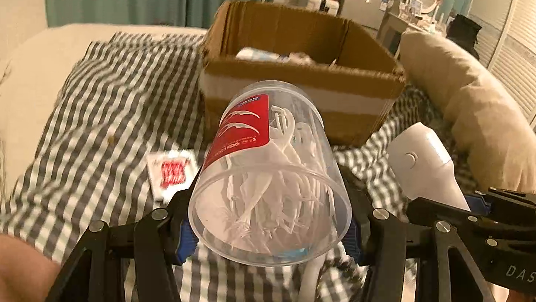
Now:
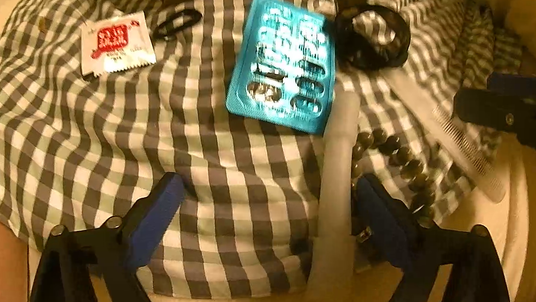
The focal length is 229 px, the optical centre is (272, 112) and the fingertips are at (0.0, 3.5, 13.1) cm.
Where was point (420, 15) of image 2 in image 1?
[387, 167]
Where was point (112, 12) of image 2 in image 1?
[169, 146]
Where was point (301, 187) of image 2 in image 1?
[290, 286]
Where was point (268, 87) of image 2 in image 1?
[276, 231]
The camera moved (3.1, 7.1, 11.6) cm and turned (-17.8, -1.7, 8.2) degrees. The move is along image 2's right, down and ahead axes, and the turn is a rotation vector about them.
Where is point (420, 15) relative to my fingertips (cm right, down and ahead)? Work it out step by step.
Same point in image 1: (387, 167)
Lens distortion: too large to triangulate
Depth by eye ~ 22.7 cm
Right of the camera ~ 18.9 cm
Down from the camera ~ -12.3 cm
Offset = (right, down, depth) - fingertips = (18.9, -12.3, 22.7) - (0.0, 3.5, 13.1) = (18.9, -15.8, 9.6) cm
Would closing now pinch that exact spot? no
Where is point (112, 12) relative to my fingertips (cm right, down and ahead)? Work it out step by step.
Same point in image 1: (169, 146)
Lens distortion: too large to triangulate
Depth by eye ~ 17.0 cm
Right of the camera ~ -15.9 cm
Down from the camera ~ -9.9 cm
Offset = (right, down, depth) - fingertips = (-15.9, -9.9, 17.0) - (0.0, 3.5, 13.1) = (-15.9, -13.4, 3.9) cm
Would closing now pinch that exact spot? no
